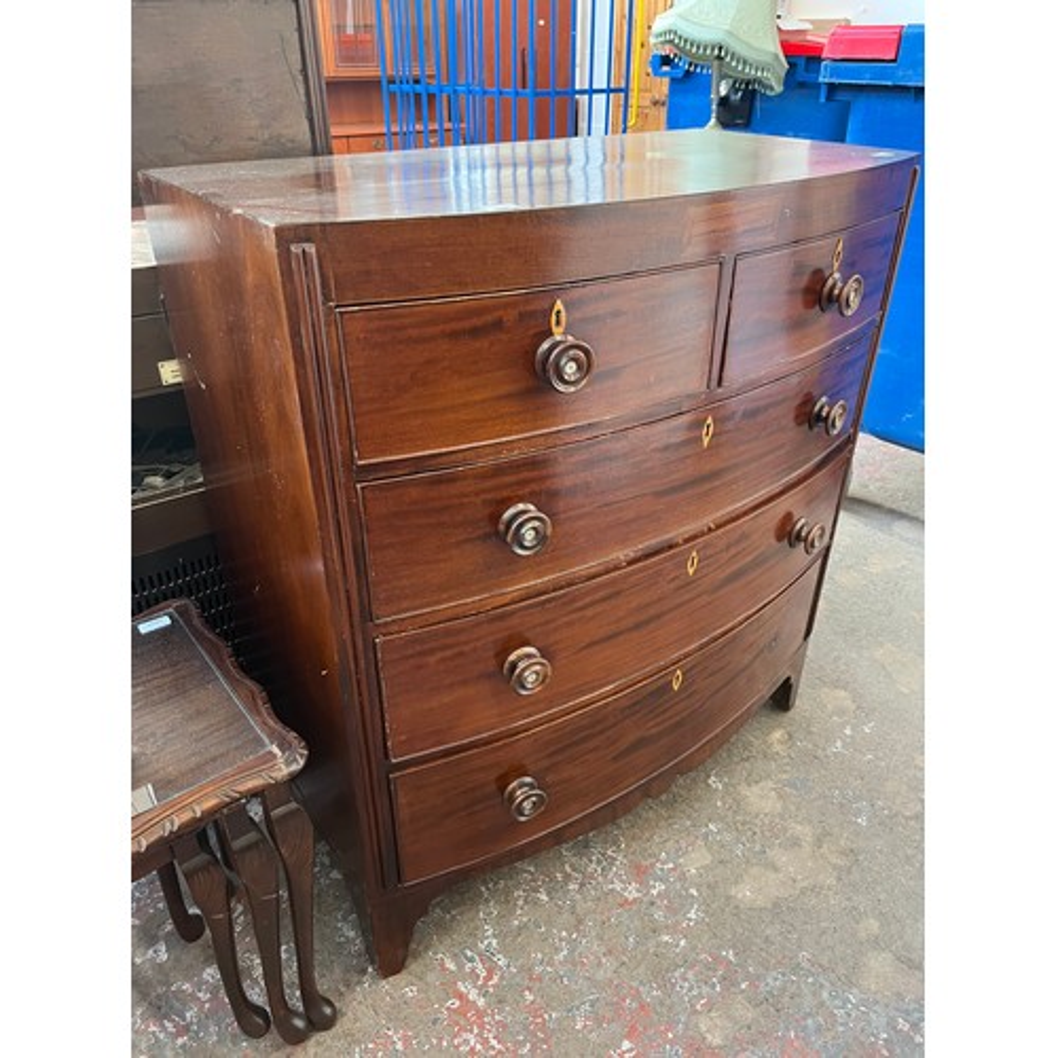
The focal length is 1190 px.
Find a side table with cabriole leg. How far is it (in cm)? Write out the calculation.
Pixel: (221, 811)
Edges: (161, 608), (288, 1040)
Size in the image = sqrt((288 - 161)^2 + (1040 - 608)^2) = 450 px
Physical size ≈ 62.1 cm
Depth = focal length * physical size / size in the image = 1190 * 62.1 / 450 = 164.2 cm
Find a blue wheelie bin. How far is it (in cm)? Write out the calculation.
Pixel: (904, 132)
Edges: (849, 30), (908, 445)
Size in the image = sqrt((908 - 849)^2 + (445 - 30)^2) = 419 px
Physical size ≈ 99.6 cm
Depth = focal length * physical size / size in the image = 1190 * 99.6 / 419 = 282.9 cm
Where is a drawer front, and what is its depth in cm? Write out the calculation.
Pixel: (597, 491)
Edges: (369, 572), (855, 403)
Size in the image = sqrt((855 - 369)^2 + (572 - 403)^2) = 515 px
Physical size ≈ 70.0 cm
Depth = focal length * physical size / size in the image = 1190 * 70.0 / 515 = 161.7 cm
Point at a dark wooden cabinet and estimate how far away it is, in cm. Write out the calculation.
Pixel: (525, 462)
Edges: (379, 970), (684, 132)
Size in the image = sqrt((684 - 379)^2 + (970 - 132)^2) = 892 px
Physical size ≈ 121.5 cm
Depth = focal length * physical size / size in the image = 1190 * 121.5 / 892 = 162.1 cm
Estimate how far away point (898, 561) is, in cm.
311.4
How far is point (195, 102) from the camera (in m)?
1.971
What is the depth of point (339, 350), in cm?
135.4
